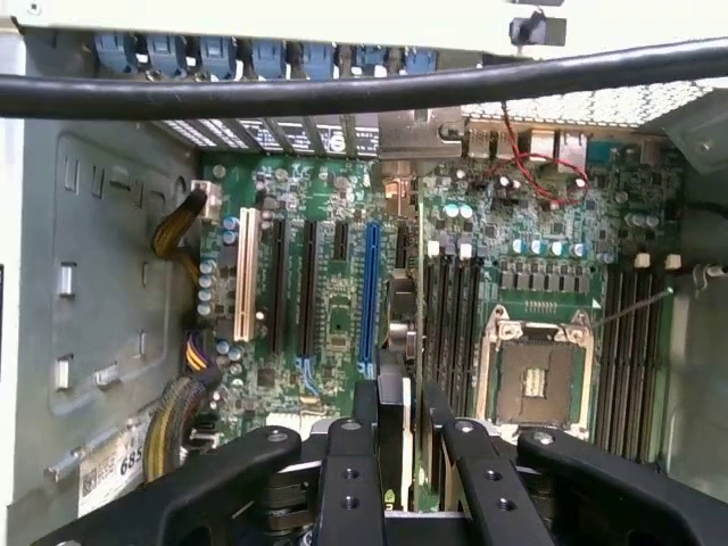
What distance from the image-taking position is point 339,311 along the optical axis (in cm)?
30.0

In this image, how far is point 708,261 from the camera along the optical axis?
10.83 inches

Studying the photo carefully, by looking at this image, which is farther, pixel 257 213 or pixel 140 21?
pixel 257 213

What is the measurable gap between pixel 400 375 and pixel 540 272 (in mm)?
189

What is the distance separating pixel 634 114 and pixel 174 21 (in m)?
0.227

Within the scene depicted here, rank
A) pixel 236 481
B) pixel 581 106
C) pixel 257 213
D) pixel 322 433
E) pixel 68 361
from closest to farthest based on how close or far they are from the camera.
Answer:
pixel 236 481
pixel 322 433
pixel 68 361
pixel 581 106
pixel 257 213

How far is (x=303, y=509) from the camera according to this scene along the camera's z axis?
10.0cm

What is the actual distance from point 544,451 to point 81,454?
194 mm

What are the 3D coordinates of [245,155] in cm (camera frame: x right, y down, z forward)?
(-7.9, -8.2, 29.8)

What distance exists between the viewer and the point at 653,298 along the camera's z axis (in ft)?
0.964

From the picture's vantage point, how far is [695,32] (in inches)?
5.81

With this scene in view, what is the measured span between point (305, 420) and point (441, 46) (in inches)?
9.32

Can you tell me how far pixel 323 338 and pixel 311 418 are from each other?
53mm

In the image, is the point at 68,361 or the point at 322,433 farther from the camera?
the point at 68,361

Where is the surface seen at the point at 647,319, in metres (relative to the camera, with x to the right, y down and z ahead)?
(0.192, 0.028, 0.300)

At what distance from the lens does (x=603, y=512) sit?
89 mm

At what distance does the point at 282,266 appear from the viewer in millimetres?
292

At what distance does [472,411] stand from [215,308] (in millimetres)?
186

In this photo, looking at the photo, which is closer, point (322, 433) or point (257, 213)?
point (322, 433)

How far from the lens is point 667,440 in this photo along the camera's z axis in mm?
298

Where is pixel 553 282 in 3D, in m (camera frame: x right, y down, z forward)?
(0.125, 0.003, 0.293)

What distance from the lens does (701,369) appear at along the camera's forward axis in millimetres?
276

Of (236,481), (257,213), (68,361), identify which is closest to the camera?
(236,481)
